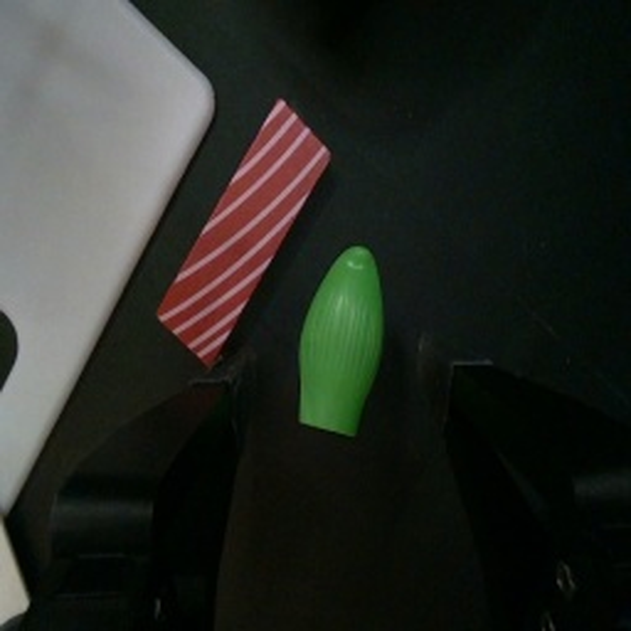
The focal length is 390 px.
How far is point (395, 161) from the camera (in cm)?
15.8
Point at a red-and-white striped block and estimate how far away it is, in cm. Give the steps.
Pixel: (250, 230)
Opposite edges: (213, 215), (275, 250)
Span in the image = √((275 − 213)² + (250 − 215)²) = 71 px
Real span ≈ 2.6 cm
Depth = focal length × real span / span in the image = 390 × 2.6 / 71 = 14.3 cm
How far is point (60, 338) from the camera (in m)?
0.147
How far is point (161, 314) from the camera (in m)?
0.149
